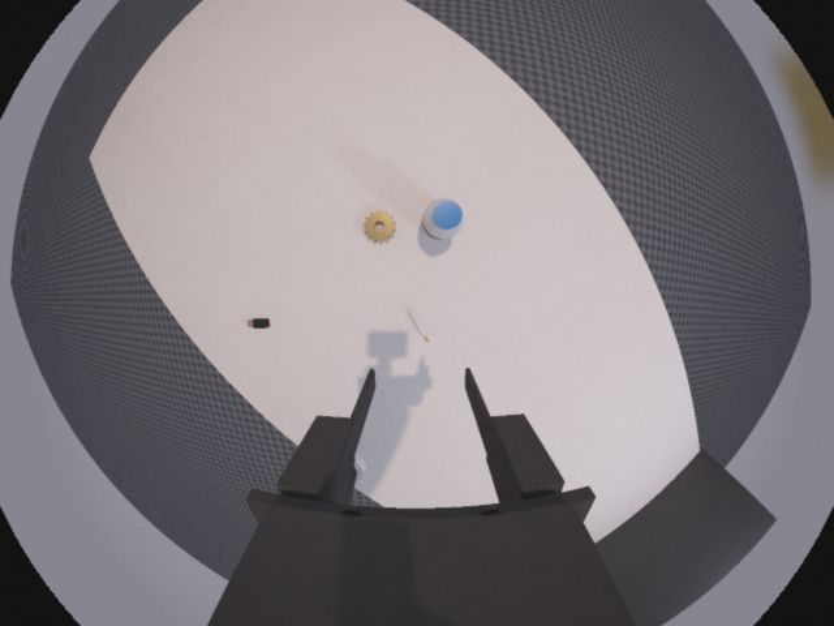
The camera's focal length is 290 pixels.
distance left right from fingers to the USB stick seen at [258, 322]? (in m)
left by 0.25 m
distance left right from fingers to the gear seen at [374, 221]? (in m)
left by 0.06 m
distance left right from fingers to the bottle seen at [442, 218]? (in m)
right by 0.02 m
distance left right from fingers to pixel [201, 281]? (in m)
left by 0.37 m
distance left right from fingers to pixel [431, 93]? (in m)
right by 0.02 m
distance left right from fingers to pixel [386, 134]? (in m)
left by 0.05 m
